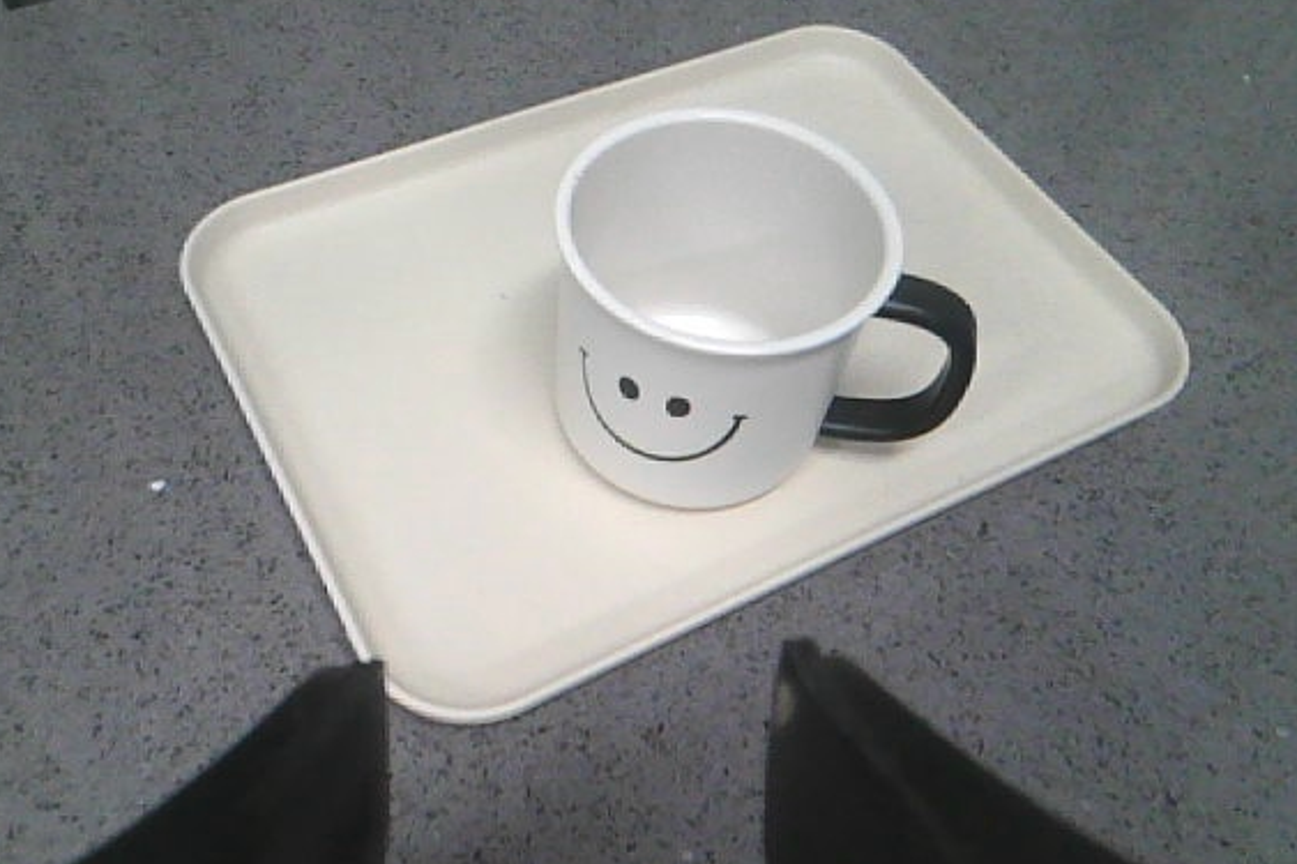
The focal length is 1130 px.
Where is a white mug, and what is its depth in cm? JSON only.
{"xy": [729, 243], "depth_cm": 35.8}
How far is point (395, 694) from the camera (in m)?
0.304
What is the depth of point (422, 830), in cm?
29.9
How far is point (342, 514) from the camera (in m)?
0.348
